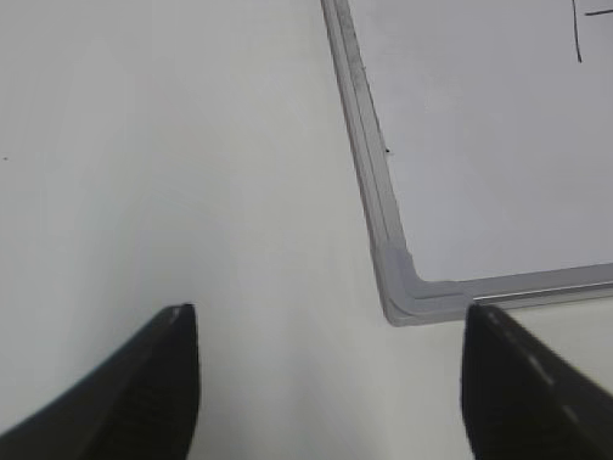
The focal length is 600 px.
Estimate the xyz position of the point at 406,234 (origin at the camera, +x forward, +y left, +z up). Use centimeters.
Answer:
(37.5, -6.3, -0.3)

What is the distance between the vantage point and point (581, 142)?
40.4 cm

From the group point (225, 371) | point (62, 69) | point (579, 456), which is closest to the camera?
point (579, 456)

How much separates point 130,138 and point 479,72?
25.8 centimetres

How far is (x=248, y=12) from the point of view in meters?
0.478

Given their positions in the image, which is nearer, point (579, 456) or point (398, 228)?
point (579, 456)

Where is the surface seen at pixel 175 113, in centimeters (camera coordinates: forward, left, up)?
(42.9, 9.5, 8.4)

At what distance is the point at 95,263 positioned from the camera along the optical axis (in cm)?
37.4

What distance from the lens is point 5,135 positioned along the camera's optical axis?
0.423 meters

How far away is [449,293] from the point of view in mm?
353

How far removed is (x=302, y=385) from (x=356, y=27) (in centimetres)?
27.8

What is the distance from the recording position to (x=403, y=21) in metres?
0.464

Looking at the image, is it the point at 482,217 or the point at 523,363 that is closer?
the point at 523,363

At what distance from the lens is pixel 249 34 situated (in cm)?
46.6

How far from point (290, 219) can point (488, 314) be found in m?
0.278

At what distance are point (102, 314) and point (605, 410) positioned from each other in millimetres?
319

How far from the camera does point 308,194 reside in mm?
394

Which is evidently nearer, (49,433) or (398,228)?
(49,433)

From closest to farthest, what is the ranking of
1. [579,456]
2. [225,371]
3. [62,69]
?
[579,456] < [225,371] < [62,69]

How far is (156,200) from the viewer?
0.395 meters

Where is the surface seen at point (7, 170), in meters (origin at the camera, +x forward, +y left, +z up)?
(0.409, 0.203, 0.040)

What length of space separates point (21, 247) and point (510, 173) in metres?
0.317

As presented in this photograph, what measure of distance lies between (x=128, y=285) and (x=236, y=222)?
76 mm
